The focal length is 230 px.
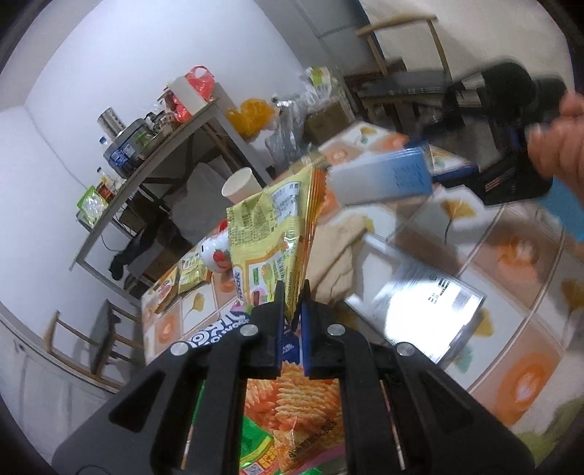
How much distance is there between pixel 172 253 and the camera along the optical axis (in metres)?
1.175

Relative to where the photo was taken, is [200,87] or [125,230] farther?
[125,230]

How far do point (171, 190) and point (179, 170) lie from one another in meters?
0.186

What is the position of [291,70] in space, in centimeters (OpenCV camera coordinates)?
(-0.8, -159.6, 178.5)

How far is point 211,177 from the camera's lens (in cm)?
139.7

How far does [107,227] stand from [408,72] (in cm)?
220.2

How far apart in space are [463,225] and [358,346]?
0.233 meters

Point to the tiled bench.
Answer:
(511,256)

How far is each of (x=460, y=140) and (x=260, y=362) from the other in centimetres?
136.0

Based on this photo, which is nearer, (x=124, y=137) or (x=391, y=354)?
(x=391, y=354)

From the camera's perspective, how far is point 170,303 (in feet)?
1.424

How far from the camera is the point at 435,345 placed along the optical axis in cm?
13.5

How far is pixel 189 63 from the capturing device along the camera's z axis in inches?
57.11

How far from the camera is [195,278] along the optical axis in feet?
1.324

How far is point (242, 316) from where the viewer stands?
0.225 meters

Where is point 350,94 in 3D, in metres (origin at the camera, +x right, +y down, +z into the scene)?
(0.470, -1.133, 1.537)

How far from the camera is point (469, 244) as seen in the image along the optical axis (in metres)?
0.192

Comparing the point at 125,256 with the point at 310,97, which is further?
the point at 310,97
